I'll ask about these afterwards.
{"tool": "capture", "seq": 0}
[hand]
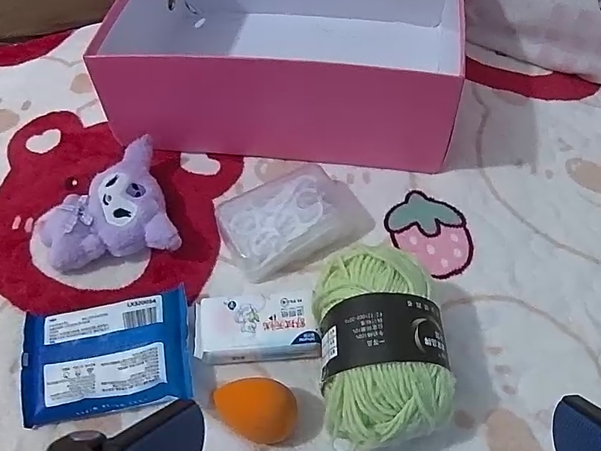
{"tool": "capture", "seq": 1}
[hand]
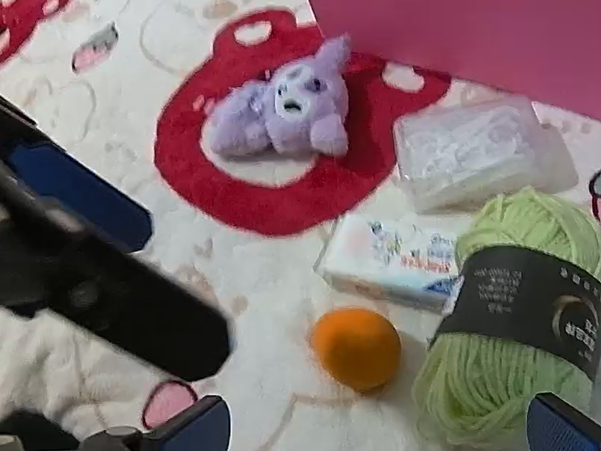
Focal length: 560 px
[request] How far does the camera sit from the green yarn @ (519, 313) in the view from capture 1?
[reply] 7.6in
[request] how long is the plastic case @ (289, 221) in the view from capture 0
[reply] 3.6in
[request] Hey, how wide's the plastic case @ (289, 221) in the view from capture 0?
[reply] 2.4in
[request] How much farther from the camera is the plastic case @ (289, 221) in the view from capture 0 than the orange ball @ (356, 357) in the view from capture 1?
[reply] 4.5in
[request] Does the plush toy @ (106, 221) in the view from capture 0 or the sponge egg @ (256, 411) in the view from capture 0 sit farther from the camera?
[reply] the plush toy
